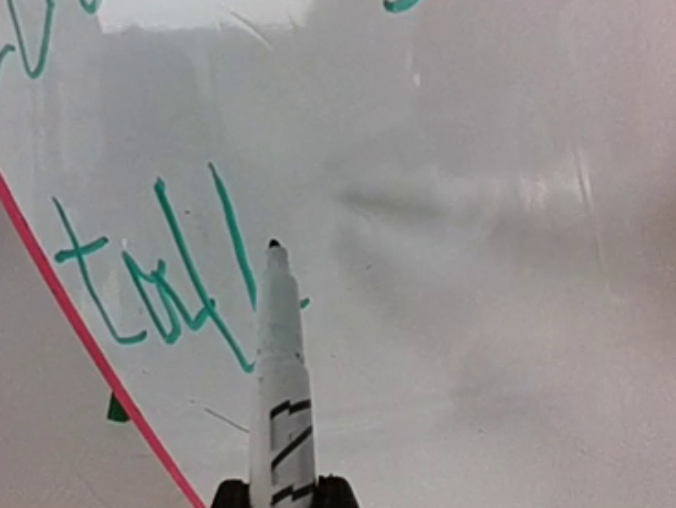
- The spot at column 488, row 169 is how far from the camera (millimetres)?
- 135 millimetres.
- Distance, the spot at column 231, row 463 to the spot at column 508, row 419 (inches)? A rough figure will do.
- 4 inches.
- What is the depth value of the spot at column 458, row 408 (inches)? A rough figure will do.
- 7 inches.
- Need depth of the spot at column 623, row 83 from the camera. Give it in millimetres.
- 117 millimetres.
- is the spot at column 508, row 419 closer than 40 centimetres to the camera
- Yes.
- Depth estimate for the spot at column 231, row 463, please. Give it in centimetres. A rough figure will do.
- 22 centimetres.
